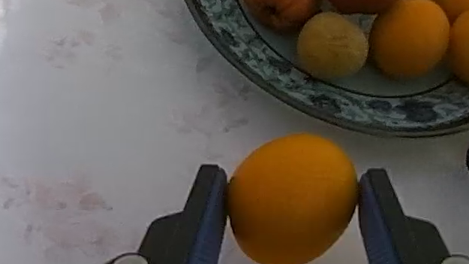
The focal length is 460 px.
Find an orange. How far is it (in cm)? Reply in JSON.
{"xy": [293, 200], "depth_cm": 10.7}
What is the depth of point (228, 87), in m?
0.178
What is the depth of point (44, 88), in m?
0.161
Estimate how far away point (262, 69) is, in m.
0.172
